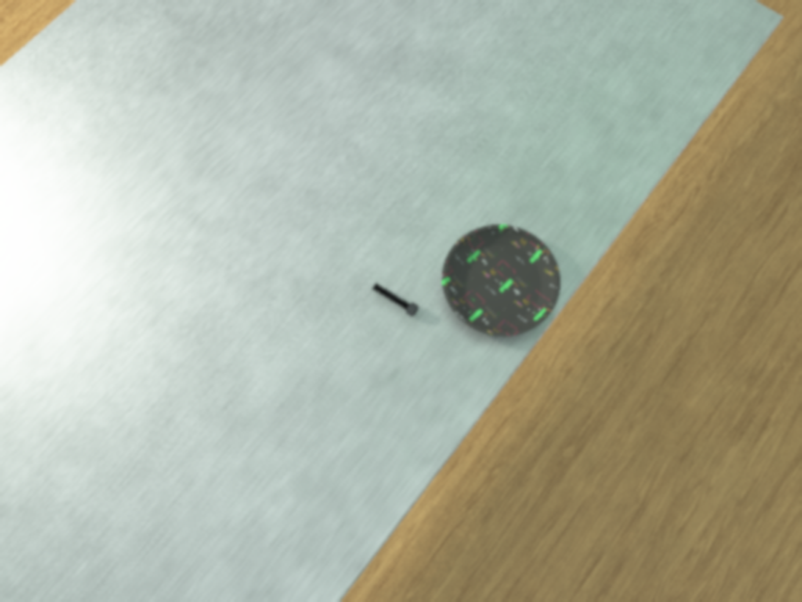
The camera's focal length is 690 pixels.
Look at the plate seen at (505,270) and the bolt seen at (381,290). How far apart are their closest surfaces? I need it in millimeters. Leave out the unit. 31
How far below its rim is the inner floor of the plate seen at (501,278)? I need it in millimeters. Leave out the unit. 13
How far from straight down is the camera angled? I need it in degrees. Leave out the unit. 18
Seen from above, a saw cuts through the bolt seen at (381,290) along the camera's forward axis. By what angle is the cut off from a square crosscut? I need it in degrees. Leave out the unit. 33
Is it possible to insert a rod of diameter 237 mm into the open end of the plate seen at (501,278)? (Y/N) N
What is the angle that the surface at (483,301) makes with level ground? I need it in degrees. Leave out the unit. 0
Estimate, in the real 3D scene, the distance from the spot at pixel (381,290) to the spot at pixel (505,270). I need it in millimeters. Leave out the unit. 145
